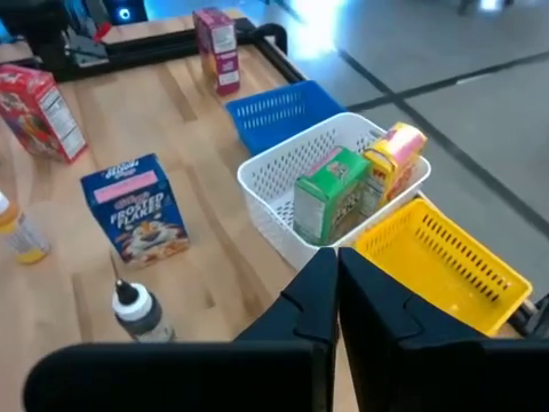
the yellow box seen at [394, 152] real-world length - 11.0 cm
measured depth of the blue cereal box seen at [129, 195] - 34.4 cm
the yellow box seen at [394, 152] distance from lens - 37.7 cm
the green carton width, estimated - 10.0 cm
